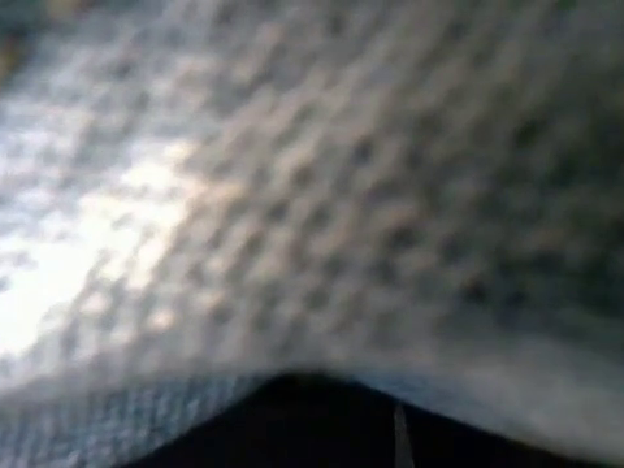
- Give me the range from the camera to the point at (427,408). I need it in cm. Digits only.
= 5.7
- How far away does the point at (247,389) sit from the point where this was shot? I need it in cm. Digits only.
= 6.3
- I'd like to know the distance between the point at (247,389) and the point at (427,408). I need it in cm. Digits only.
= 2.6
